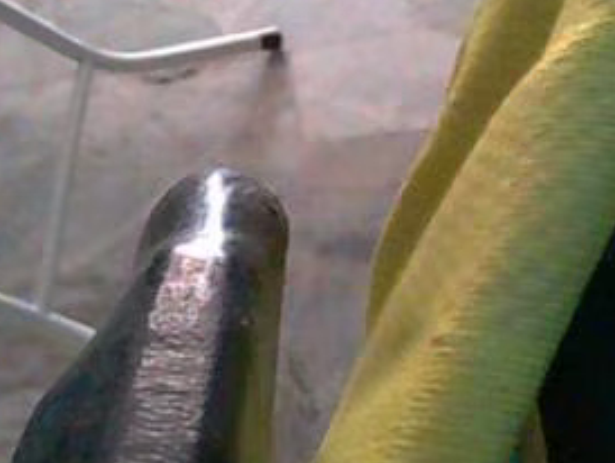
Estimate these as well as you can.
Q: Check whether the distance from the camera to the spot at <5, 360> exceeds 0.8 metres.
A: yes
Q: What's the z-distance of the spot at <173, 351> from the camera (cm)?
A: 7
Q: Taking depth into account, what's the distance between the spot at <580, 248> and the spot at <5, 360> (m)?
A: 1.03
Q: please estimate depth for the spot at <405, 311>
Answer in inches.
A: 3
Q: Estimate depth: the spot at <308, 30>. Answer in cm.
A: 113
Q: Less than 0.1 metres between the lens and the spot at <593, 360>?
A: yes
